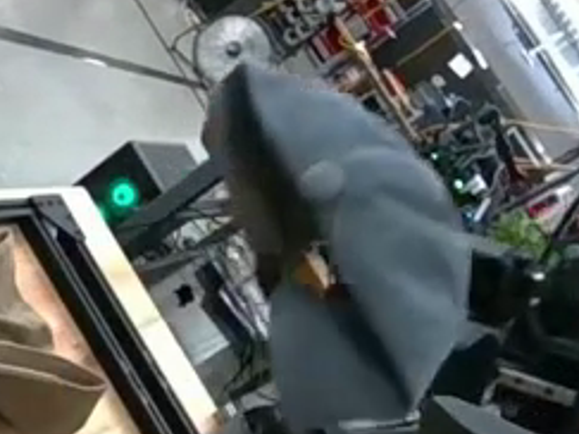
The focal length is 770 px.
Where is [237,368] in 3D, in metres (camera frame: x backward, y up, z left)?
(-2.687, -0.530, 0.189)

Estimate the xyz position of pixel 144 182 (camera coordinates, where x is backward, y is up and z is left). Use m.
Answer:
(-2.235, 0.101, 0.428)

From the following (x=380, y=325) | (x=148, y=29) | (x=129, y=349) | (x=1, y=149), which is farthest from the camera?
(x=148, y=29)

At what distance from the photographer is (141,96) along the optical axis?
4.319 meters

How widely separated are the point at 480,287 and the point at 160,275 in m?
1.981

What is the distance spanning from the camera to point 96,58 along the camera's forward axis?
400.9 cm

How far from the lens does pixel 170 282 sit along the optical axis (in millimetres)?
2582

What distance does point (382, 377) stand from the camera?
0.356 meters

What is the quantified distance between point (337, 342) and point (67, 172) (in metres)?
2.798

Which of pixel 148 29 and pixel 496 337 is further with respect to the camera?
pixel 148 29

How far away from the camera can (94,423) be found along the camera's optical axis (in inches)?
27.32

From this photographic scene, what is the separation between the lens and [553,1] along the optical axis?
486.1 cm

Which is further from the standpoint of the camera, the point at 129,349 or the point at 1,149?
the point at 1,149

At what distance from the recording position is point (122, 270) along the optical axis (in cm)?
89.9

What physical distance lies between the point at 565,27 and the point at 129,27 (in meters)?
2.556

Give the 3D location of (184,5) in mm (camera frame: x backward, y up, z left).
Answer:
(-5454, 1449, 746)

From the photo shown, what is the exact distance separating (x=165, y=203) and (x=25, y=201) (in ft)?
4.448

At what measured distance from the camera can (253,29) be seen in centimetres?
506.6

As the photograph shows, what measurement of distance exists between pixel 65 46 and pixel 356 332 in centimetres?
369.0

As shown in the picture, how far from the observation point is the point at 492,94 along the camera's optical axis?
16.291ft

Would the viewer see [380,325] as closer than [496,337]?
Yes

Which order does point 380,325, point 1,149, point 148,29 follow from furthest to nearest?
point 148,29 → point 1,149 → point 380,325

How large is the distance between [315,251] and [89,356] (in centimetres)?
45.4
